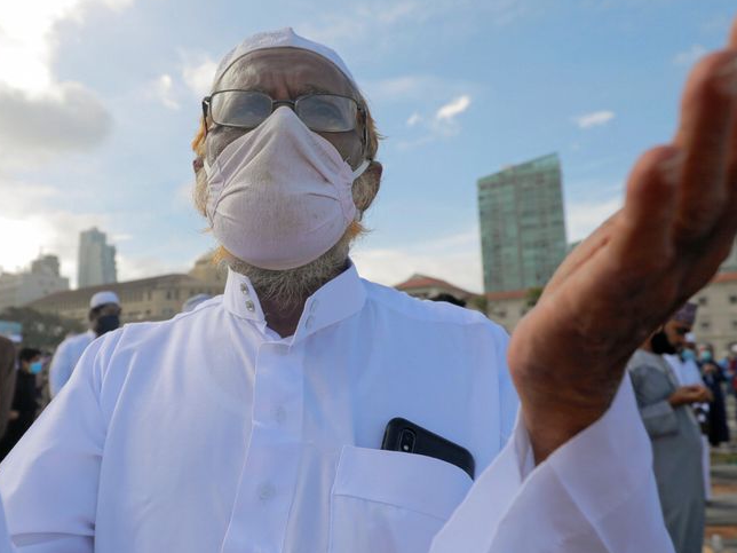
(1) Is the breadth of the white face mask at pixel (279, 195) smaller than 270mm?
Solution: Yes
(2) What's the end-to-end length of the eyeglasses at pixel (266, 105) in millimeters?
Solution: 148mm
(3) Need depth of the eyeglasses at pixel (266, 105) from the camera. Use millimeters.
Solution: 766mm
